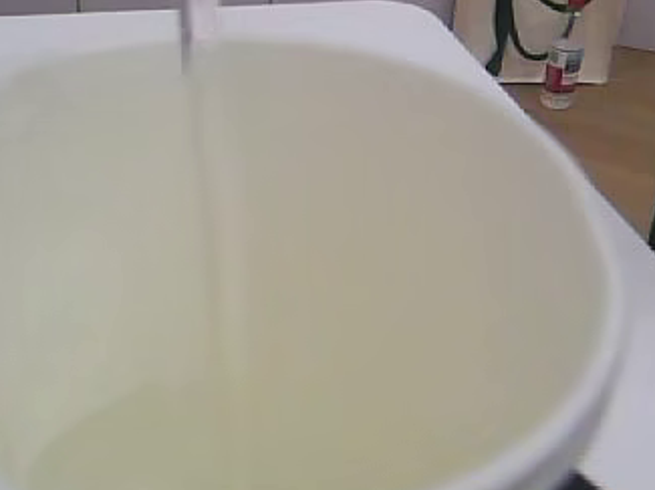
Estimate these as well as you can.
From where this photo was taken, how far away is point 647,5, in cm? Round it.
237 cm.
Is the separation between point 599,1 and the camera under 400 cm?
Yes.
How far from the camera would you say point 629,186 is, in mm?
1895 mm.
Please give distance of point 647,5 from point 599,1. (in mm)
170 mm.
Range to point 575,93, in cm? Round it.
227 cm.
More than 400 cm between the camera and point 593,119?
No.
